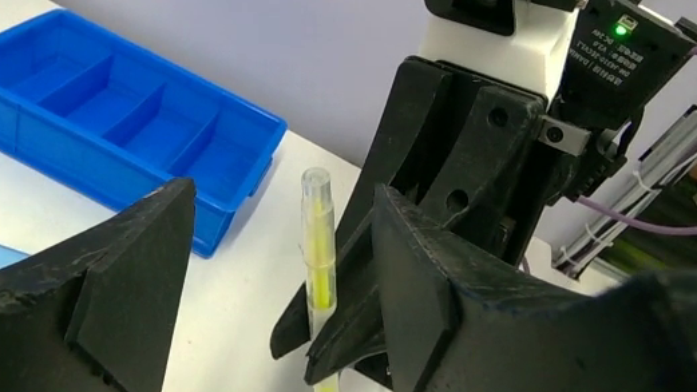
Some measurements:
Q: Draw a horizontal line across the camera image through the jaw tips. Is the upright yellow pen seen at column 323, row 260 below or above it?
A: below
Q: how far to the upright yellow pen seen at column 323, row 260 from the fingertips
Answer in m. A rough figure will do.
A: ~0.04 m
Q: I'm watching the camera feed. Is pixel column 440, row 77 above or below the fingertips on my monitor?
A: above
